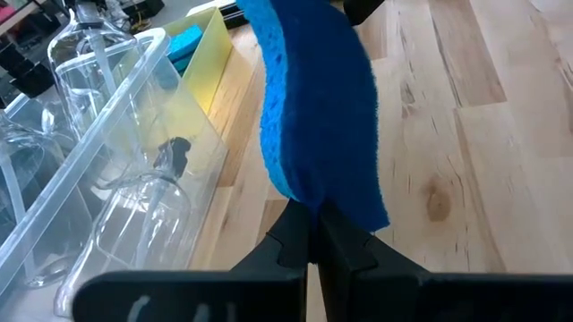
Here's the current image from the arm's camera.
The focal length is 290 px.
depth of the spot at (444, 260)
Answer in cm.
21.0 cm
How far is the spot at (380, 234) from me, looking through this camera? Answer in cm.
24.1 cm
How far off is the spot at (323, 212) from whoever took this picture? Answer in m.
0.092 m
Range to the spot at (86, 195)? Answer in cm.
18.7 cm
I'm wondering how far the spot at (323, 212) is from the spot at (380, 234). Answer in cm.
16.8 cm
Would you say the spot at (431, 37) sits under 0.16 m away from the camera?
no
